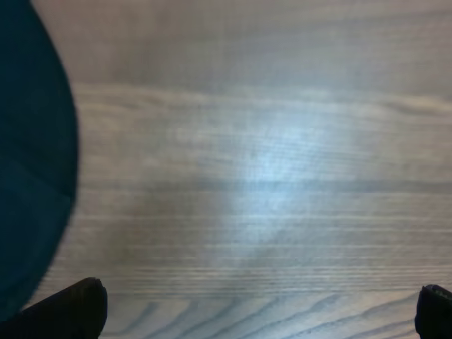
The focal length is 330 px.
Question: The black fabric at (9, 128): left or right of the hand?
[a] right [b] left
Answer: b

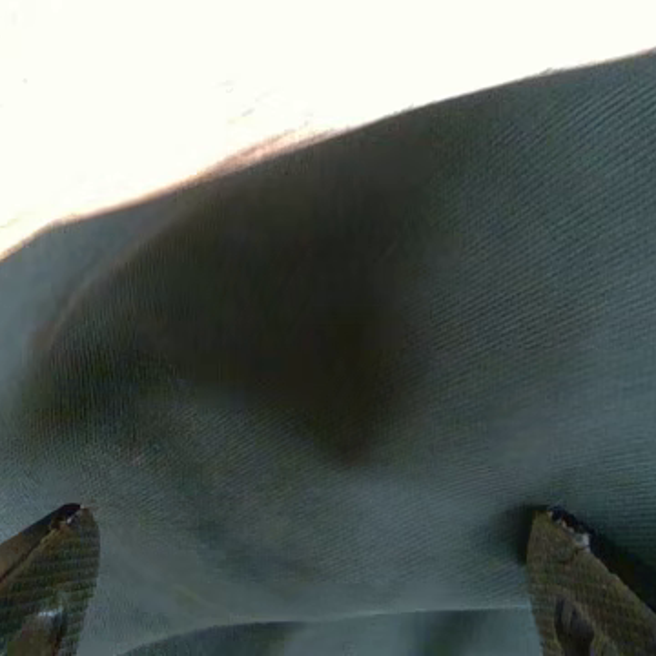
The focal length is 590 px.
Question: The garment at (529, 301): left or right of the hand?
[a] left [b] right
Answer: b

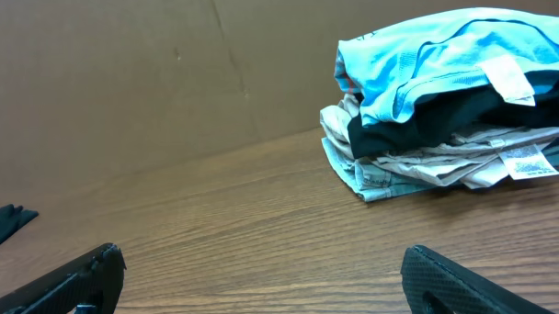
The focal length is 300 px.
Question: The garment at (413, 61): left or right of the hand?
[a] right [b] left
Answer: a

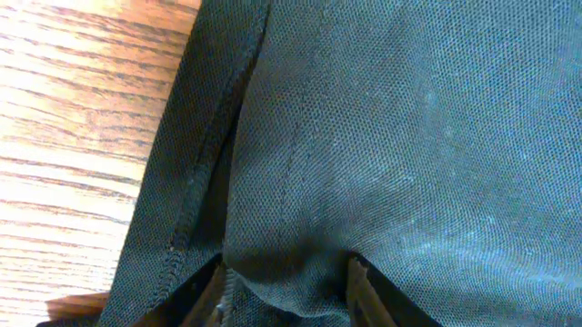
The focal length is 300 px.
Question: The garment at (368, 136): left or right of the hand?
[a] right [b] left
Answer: a

